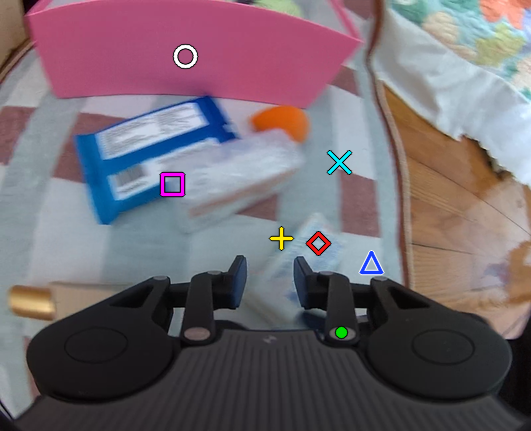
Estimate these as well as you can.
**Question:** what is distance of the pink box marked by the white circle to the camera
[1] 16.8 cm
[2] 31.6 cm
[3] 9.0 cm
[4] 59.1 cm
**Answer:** [1]

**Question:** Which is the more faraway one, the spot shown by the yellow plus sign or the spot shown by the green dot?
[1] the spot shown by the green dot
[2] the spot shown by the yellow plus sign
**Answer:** [2]

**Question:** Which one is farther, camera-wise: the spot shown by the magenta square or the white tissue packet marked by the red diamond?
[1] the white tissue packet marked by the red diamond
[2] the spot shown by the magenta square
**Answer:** [1]

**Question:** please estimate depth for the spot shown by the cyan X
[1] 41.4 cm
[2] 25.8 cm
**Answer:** [2]

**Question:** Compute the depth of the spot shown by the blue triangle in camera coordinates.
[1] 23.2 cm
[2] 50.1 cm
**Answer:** [1]

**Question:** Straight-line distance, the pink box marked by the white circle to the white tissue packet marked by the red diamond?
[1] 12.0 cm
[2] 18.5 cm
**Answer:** [2]

